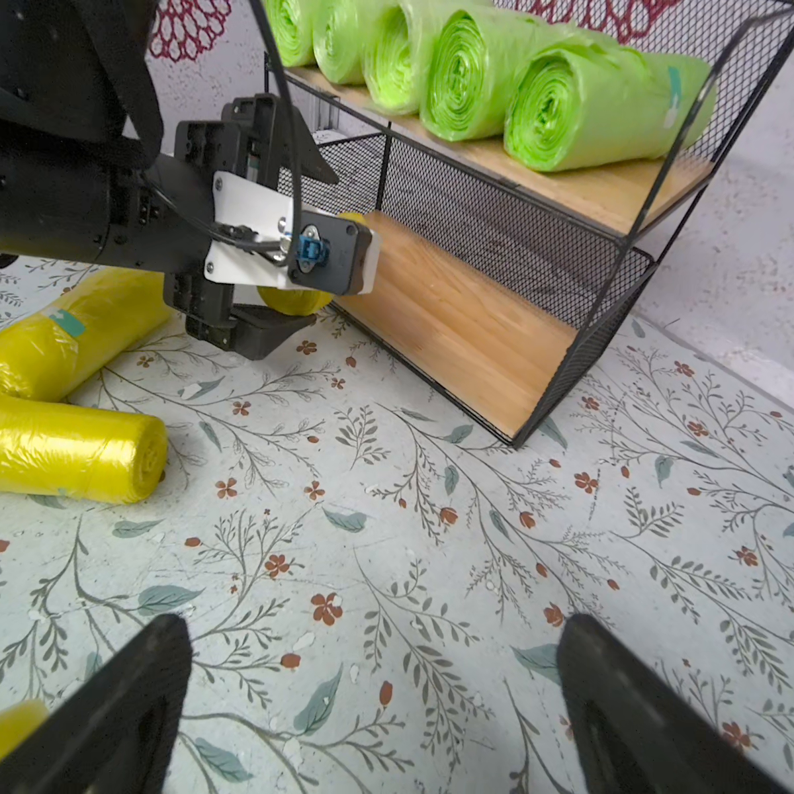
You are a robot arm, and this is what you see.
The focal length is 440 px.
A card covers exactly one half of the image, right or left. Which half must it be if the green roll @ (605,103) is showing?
Left.
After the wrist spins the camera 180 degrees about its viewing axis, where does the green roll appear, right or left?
Left.
